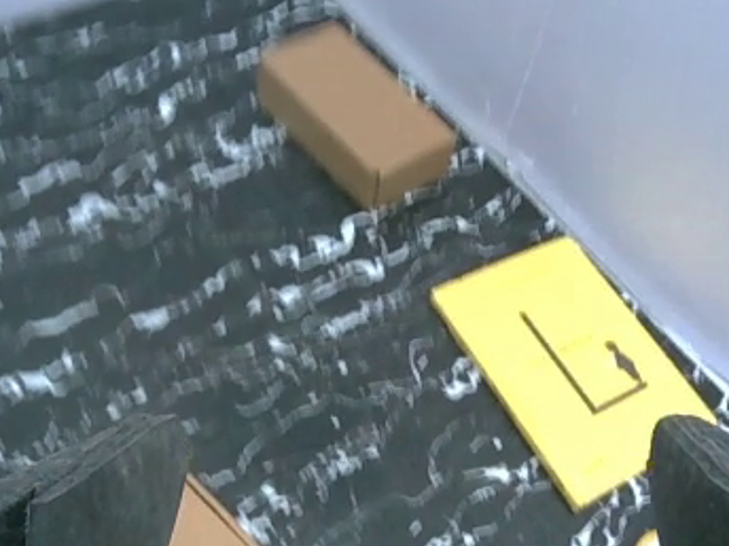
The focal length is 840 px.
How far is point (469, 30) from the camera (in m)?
0.802
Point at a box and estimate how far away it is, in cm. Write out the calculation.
Pixel: (382, 144)
Opposite edges: (282, 43), (424, 185)
Span in pixels = sqrt((424 - 282)**2 + (185 - 43)**2) = 201 px
Real span ~ 19.3 cm
Distance = focal length * real span / span in pixels = 840 * 19.3 / 201 = 80.7 cm
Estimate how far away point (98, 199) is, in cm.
71.3
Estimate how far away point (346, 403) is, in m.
0.648
